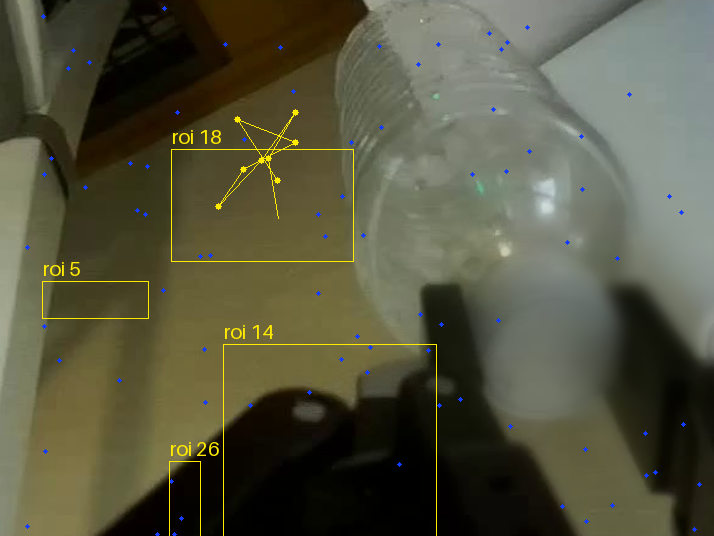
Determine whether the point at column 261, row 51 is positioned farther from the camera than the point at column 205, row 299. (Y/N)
Y

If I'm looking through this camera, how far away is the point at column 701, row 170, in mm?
289

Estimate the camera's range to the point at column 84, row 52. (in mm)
706

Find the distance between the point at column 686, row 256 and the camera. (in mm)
268

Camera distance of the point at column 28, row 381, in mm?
455

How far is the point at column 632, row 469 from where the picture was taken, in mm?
442

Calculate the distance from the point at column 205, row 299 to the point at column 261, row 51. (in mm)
395

